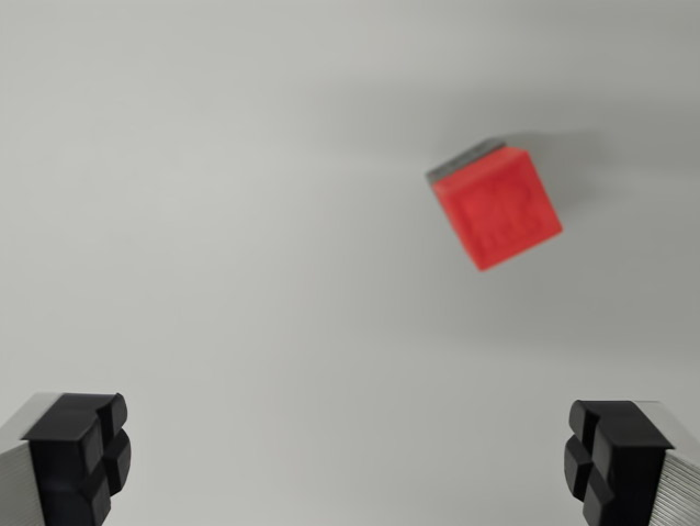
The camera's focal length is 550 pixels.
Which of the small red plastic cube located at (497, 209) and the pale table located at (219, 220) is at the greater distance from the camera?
pale table

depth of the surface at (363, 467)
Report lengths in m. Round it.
0.49

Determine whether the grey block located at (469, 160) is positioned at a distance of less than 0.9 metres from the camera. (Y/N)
Y

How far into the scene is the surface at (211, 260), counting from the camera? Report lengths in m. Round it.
0.45

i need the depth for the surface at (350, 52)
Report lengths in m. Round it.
0.41

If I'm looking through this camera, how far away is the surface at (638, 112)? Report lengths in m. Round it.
0.41

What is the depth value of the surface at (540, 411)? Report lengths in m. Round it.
0.47

